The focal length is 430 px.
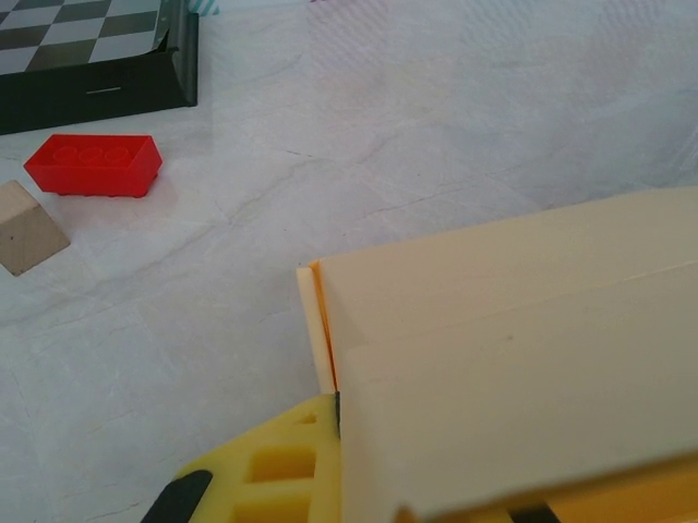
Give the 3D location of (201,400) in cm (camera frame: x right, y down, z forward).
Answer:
(-5.6, 5.4, 16.8)

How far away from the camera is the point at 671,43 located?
1.123ft

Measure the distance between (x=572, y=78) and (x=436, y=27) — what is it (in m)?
0.13

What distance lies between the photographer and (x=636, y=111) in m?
0.28

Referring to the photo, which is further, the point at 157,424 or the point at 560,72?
the point at 560,72

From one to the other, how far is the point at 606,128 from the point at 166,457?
0.30m

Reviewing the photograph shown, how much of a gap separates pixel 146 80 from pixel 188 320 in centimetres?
19.3

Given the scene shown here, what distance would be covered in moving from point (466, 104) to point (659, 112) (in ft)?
0.41

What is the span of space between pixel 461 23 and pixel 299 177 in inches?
9.88

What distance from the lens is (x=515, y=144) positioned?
0.27 m

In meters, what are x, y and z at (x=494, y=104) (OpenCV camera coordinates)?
(0.105, -0.110, 0.296)

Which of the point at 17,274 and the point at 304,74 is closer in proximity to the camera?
the point at 17,274

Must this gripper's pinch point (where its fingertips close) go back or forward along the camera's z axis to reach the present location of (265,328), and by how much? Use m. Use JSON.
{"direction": "forward", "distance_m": 0.095}

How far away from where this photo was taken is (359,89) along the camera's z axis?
317 millimetres

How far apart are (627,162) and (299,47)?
27.0 centimetres

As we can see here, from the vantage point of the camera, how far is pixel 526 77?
317mm

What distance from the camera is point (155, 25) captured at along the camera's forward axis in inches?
12.33

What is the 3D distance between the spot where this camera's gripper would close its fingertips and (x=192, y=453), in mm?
90

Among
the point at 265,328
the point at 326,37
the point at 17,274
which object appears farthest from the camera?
the point at 326,37

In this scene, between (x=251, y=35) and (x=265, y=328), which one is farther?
(x=251, y=35)

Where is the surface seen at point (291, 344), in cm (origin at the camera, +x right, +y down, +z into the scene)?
(-2.2, 3.5, 18.2)

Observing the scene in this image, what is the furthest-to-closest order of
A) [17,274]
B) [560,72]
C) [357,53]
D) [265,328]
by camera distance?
1. [357,53]
2. [560,72]
3. [17,274]
4. [265,328]

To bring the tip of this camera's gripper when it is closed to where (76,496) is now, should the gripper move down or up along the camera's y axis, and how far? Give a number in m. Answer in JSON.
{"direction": "down", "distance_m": 0.046}

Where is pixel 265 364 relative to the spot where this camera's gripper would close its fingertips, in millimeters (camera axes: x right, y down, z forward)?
(-33, 7, 84)

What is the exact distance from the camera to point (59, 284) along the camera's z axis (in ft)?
0.69

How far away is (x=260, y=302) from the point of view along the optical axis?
7.76 inches

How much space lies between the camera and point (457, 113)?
0.951ft
